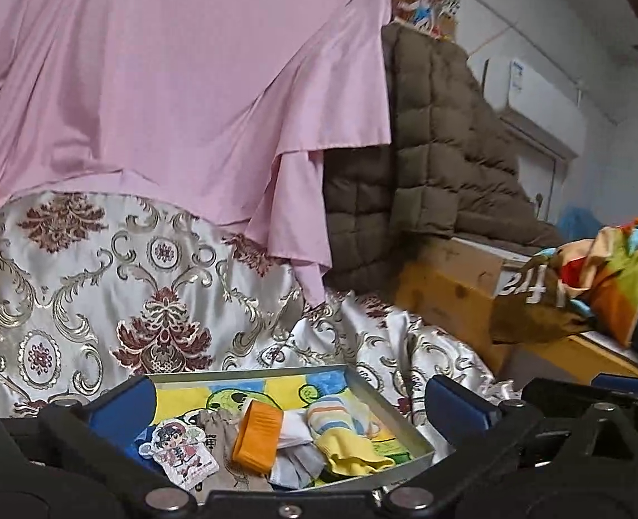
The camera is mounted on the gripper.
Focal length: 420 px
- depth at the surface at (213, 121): 1066 mm.
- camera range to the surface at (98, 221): 673 mm.
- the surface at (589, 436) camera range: 72 mm.
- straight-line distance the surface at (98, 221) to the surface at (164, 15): 642 mm.
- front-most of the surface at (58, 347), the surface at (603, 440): The surface at (603, 440).
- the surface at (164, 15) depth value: 929 mm.
